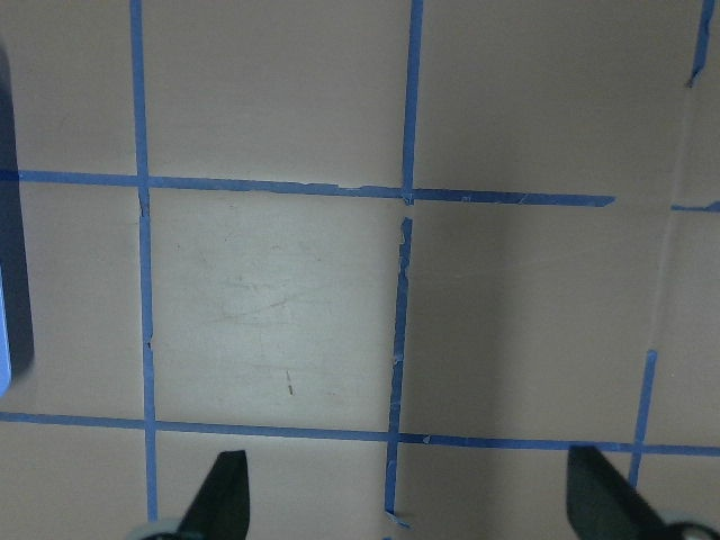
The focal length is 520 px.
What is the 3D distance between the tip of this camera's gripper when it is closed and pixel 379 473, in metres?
0.39

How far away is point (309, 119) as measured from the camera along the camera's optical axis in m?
0.46

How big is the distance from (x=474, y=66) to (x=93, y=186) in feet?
1.16

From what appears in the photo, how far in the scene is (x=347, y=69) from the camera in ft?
1.47

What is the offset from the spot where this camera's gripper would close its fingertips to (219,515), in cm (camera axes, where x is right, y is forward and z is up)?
(-4.5, -4.2, 0.2)

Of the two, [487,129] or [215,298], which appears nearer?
[487,129]

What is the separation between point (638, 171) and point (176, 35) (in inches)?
16.55

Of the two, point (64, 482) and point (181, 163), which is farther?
point (64, 482)

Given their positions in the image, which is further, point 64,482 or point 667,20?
point 64,482

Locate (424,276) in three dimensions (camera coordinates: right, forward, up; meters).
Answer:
(0.055, 0.483, -0.007)

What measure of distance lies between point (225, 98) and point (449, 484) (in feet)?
1.40

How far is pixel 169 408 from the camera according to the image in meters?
0.51

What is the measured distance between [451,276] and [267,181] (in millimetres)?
189

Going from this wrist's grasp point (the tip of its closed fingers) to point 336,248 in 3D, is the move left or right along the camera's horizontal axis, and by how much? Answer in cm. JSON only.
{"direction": "left", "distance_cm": 3.8}

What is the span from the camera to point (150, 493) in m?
0.53

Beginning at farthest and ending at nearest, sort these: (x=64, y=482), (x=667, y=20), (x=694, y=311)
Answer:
(x=64, y=482) > (x=694, y=311) > (x=667, y=20)

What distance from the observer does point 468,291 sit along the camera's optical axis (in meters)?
0.48

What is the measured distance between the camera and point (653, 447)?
513mm

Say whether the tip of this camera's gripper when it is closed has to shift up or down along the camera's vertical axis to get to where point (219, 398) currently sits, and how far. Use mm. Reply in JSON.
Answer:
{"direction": "down", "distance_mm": 69}

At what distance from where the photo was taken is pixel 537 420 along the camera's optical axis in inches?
20.03

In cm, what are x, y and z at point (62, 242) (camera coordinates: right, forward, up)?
(-28.0, 48.1, 2.5)

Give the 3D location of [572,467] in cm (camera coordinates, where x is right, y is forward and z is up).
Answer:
(5.7, 14.2, -5.4)

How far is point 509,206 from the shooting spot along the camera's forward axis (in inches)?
18.47

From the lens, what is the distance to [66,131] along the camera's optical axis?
0.46 m

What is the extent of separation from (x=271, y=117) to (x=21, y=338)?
0.32 metres

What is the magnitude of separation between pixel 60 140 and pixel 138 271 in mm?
134

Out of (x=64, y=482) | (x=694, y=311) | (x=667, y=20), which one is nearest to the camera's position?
(x=667, y=20)
